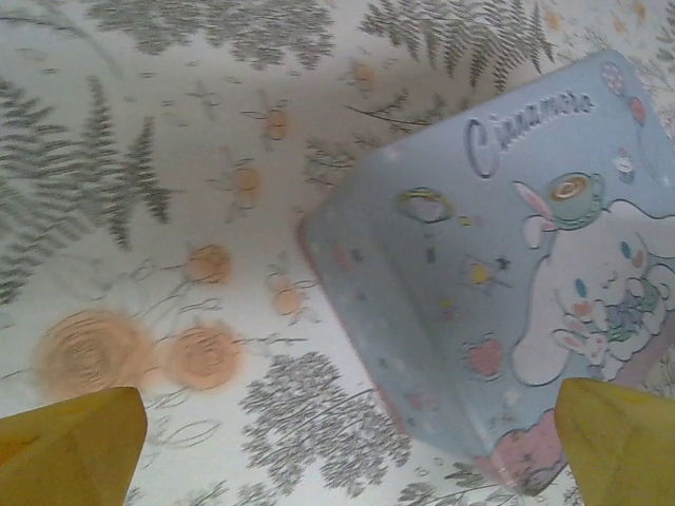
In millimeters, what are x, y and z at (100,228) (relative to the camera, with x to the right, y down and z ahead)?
(-100, -11, 169)

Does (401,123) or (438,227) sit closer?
(438,227)

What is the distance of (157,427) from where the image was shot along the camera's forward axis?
0.536 ft

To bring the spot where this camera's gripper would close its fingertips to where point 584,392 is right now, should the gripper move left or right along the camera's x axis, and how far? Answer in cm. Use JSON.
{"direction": "right", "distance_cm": 4.8}

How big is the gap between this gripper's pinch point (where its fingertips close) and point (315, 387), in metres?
0.10

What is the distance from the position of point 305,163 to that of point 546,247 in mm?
118

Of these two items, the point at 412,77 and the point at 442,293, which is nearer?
the point at 442,293

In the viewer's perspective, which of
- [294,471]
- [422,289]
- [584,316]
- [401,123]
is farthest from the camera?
[401,123]

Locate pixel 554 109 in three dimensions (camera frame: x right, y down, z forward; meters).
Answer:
(0.090, -0.061, 0.172)

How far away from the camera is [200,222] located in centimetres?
18.4

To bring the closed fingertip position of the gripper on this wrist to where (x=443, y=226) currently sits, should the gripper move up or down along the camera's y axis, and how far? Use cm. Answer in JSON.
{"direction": "up", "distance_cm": 4.4}

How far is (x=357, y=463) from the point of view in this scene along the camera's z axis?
19.1 centimetres

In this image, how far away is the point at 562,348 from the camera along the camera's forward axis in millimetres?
152

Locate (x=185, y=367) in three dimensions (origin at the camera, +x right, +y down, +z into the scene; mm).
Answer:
(-65, 48, 171)

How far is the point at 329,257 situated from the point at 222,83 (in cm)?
10.3

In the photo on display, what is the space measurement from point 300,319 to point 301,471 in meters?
0.07

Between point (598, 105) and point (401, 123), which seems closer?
point (598, 105)

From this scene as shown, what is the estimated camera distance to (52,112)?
170 mm

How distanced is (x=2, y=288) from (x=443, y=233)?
0.537ft

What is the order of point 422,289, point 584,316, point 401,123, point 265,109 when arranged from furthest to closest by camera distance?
point 401,123 > point 265,109 > point 584,316 > point 422,289

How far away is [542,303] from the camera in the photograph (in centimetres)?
15.2

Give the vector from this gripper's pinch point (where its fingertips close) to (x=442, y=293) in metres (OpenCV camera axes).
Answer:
(0.032, -0.021, 0.042)

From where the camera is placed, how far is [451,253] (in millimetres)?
140

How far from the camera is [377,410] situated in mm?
200

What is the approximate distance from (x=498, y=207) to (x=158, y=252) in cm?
13.9

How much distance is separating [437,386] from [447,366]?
1.4cm

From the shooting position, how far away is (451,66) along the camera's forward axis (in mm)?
259
